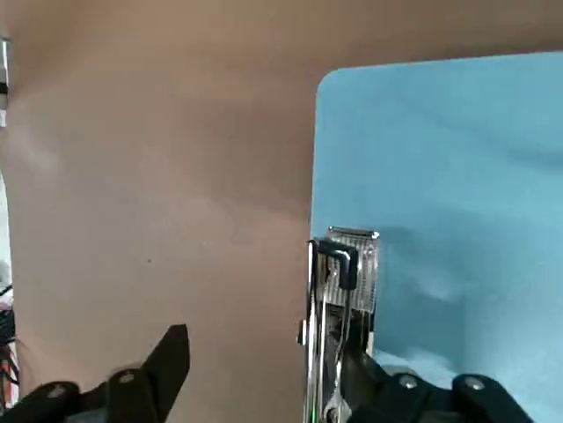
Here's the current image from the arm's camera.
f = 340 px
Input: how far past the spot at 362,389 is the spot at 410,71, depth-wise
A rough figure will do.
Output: It's 4 centimeters deeper.
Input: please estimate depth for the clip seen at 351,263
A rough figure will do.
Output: 13 centimeters from the camera.
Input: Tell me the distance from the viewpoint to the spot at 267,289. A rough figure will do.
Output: It's about 21 centimeters away.
